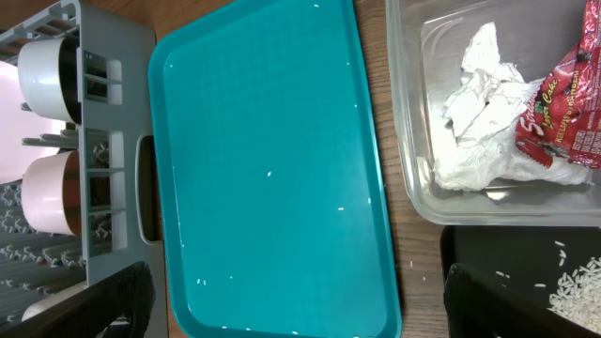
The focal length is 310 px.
Based on this wrist cam shot, is the red crinkled snack wrapper left of where the TCP is now? -> no
Please say if the smooth teal tray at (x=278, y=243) is on the left or right of the tool. -> left
In the direction the gripper is pointing, how far off is the smooth teal tray? -> 0.212 m
